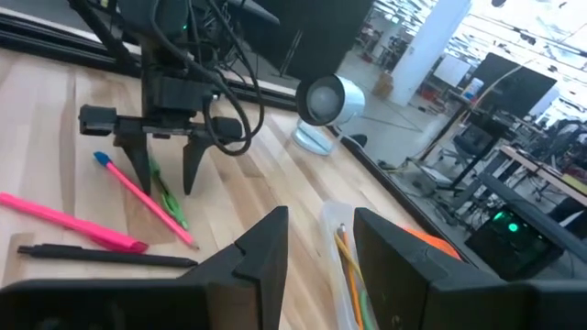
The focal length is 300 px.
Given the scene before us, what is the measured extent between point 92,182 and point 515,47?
508.2 cm

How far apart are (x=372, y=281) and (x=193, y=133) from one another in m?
0.340

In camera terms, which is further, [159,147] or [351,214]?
[351,214]

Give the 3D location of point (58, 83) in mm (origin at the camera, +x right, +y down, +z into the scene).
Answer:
(-360, -128, 451)

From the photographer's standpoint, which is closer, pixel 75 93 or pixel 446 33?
pixel 75 93

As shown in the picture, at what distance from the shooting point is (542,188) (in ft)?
8.761

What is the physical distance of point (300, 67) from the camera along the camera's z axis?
409.1 cm

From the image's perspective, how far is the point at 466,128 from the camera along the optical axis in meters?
3.378

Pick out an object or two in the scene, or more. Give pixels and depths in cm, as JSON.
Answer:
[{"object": "blue cap", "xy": [101, 159], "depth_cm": 35.7}]

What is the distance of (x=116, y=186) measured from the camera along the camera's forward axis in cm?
34.5

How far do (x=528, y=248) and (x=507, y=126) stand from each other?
1.280m

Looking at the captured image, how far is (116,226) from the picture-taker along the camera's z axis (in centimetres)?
30.4

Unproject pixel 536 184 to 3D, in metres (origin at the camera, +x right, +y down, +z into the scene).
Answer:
(2.219, 0.159, 2.707)

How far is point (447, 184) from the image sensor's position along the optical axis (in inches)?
130.76

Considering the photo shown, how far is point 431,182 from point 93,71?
3.438 m

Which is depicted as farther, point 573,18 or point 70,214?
point 573,18

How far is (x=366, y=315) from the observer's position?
0.339m

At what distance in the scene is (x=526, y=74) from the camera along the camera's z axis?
9.053ft
